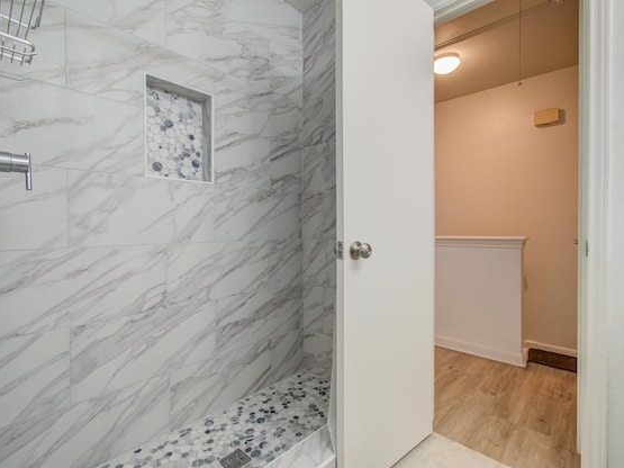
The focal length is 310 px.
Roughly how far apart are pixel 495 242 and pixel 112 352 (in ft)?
8.45

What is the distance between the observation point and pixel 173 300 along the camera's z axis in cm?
152

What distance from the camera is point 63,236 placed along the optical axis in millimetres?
1225

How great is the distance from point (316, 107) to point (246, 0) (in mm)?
702

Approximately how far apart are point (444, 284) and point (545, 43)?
2.03 m

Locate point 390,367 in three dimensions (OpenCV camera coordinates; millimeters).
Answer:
(339, 569, 1317)

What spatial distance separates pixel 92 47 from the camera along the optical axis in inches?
50.3

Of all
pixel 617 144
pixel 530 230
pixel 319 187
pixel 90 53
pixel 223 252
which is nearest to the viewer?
pixel 617 144

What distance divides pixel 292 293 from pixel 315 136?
105cm

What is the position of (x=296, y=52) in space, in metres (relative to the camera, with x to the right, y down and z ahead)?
(-0.10, -1.22, 2.09)

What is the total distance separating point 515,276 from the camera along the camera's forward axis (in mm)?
2319

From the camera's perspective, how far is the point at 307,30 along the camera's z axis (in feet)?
6.90

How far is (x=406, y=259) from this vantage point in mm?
1383

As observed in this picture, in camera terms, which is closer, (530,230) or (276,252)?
(276,252)

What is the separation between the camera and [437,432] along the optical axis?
5.18 ft

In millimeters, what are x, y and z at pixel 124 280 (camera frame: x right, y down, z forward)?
(-807, 201, 1369)

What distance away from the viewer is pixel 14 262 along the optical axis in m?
1.13

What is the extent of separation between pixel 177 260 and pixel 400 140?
1191 millimetres

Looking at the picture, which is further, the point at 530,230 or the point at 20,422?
the point at 530,230

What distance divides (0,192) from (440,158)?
11.6 feet

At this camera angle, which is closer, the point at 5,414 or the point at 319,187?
the point at 5,414

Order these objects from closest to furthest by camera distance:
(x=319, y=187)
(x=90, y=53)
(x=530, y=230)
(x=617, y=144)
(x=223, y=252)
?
(x=617, y=144) → (x=90, y=53) → (x=223, y=252) → (x=319, y=187) → (x=530, y=230)

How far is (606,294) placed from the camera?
1066mm
